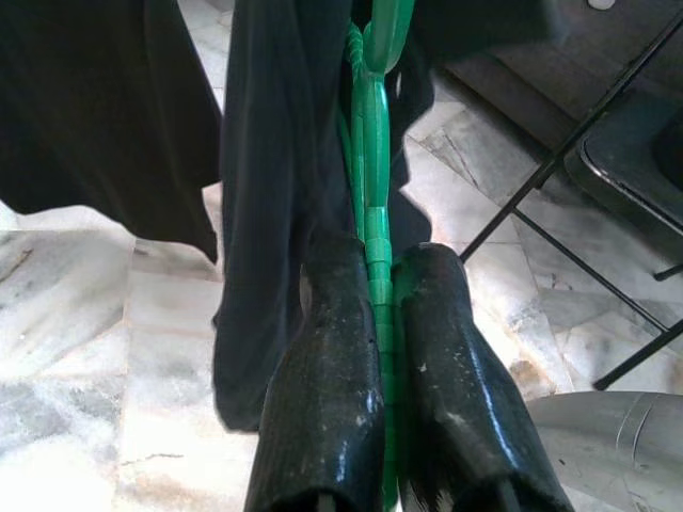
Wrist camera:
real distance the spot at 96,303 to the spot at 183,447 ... 12.4 inches
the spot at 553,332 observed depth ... 39.1 inches
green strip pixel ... 375,117
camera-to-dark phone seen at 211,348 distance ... Not in view
